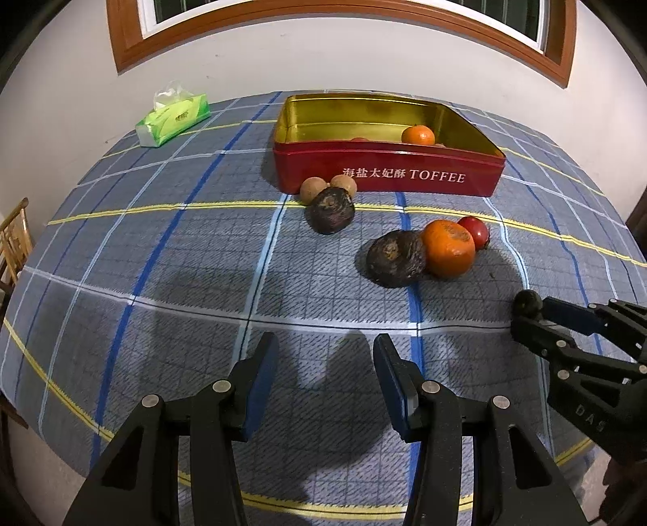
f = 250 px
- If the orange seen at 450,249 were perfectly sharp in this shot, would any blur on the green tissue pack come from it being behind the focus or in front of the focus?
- behind the focus
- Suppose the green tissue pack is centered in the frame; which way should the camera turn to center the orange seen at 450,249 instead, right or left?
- right
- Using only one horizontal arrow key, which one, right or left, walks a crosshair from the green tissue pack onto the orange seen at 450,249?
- right
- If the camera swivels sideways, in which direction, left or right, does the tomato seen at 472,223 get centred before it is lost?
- right
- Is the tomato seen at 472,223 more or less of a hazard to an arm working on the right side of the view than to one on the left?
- more
